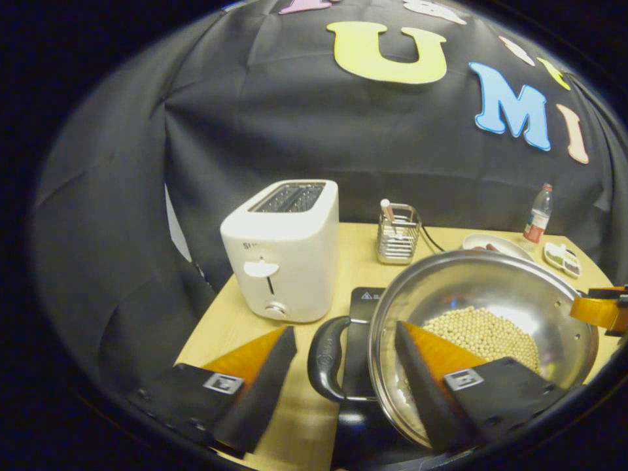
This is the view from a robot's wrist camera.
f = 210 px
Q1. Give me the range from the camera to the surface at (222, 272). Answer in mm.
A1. 745 millimeters

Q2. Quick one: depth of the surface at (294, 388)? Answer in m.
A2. 0.196 meters

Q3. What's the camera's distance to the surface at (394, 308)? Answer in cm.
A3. 17.5 centimeters

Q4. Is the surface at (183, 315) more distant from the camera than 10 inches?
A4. yes

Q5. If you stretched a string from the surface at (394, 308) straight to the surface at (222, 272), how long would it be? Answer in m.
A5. 0.719 meters

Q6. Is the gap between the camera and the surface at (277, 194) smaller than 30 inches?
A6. yes

